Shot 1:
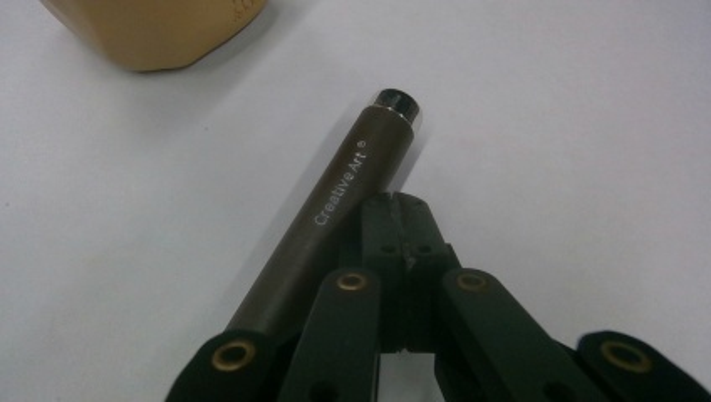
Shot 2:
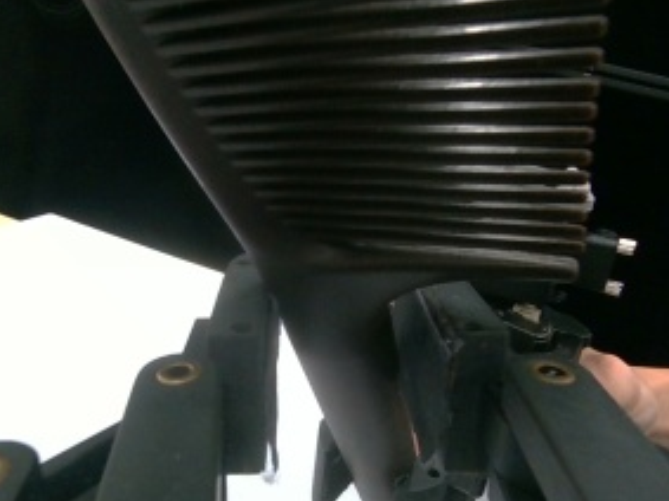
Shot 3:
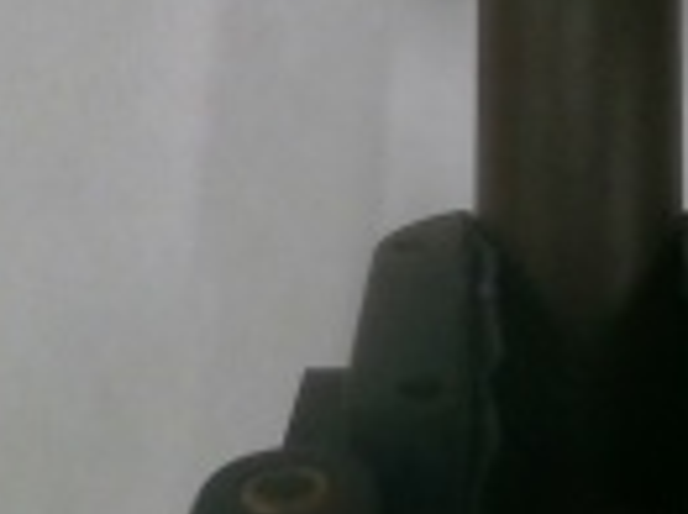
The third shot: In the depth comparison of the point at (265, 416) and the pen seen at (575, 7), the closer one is the pen seen at (575, 7).
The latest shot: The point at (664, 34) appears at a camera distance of 8 cm.
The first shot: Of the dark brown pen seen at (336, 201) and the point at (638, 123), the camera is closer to the dark brown pen seen at (336, 201).
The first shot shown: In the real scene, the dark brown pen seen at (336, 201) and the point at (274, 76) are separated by 8 cm, point to point.
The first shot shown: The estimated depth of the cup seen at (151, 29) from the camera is 12 cm.
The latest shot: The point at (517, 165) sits 9 cm from the camera.
